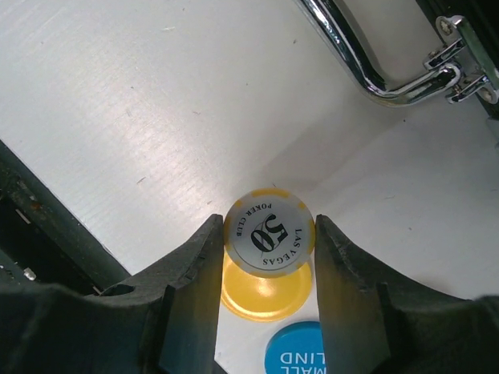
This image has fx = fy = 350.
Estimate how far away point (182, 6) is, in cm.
14.2
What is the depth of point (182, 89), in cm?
15.2
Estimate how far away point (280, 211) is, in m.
0.143
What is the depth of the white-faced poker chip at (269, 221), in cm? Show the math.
True size ≈ 3.8 cm
Endpoints: (269, 188), (269, 277)
Size in pixels = 277 - 188 = 89 px
Distance from the camera = focal length × true size / size in pixels = 350 × 3.8 / 89 = 14.9 cm
